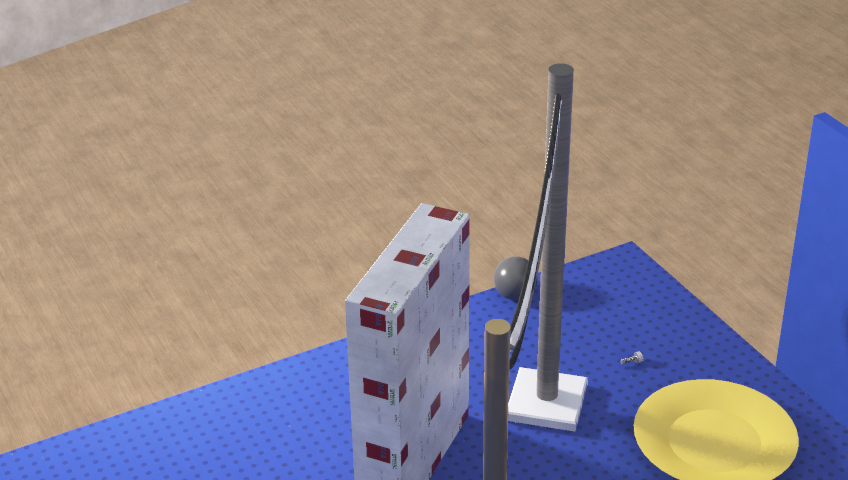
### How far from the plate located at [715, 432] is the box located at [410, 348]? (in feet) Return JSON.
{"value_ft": 1.4}

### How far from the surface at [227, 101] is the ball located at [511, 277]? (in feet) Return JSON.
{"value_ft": 8.0}

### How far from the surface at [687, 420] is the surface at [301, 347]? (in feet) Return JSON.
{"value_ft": 5.5}

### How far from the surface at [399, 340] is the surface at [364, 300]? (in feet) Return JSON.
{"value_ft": 0.2}

